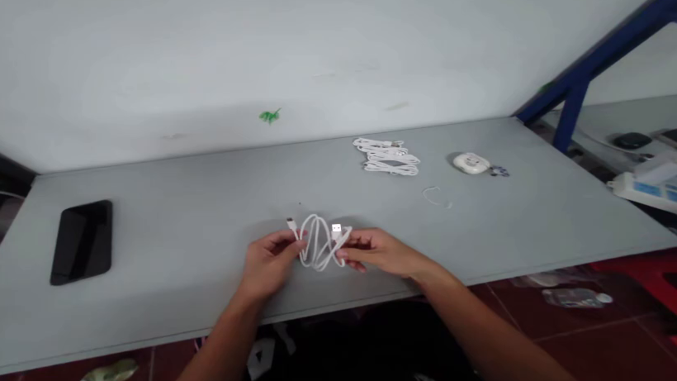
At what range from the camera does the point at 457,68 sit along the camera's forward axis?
1.893 feet

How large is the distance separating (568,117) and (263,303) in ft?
2.512

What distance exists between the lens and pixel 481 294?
4.077ft

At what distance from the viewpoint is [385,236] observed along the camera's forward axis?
16.36 inches

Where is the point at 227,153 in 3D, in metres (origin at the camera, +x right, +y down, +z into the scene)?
(-0.233, -0.100, 0.515)

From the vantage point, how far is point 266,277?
0.350 metres

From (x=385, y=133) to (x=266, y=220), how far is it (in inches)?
14.36

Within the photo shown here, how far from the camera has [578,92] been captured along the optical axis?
0.616 m

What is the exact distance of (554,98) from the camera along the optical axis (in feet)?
2.129

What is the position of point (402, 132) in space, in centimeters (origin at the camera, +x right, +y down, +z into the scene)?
(14.3, -17.8, 62.7)

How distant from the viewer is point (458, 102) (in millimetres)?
623

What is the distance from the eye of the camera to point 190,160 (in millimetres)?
490

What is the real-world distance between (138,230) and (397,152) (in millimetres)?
531

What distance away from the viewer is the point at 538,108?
2.253ft

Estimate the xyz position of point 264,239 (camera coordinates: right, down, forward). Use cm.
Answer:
(-10.8, 9.2, 38.5)

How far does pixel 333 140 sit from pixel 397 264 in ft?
1.099

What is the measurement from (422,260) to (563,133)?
552 mm
